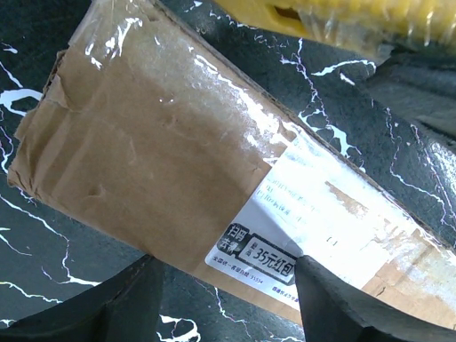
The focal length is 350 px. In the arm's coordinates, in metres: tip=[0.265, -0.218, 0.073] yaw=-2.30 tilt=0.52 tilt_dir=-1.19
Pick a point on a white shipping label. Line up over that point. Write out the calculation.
White shipping label: pixel (294, 217)
Where the gripper would land: (231, 261)
Error right in the image: about 0.022 m
Error up in the image: about 0.024 m
Image right, in the arm's axes = (cos(yaw), sin(yaw)) = (cos(-2.30), sin(-2.30)) = (-0.666, -0.746)
Image up, in the arm's axes = (-sin(yaw), cos(yaw)) = (0.746, -0.666)
Move = error right * image right + error up * image up = 0.022 * (-0.666, -0.746) + 0.024 * (0.746, -0.666) = (0.003, -0.032) m
New position = tip + move = (0.265, -0.218) + (0.003, -0.032) = (0.268, -0.250) m
Length of the move = sqrt(0.003^2 + (-0.032)^2) = 0.032 m
Lined up to begin with (within 0.02 m)? 0.032 >= 0.02, so no
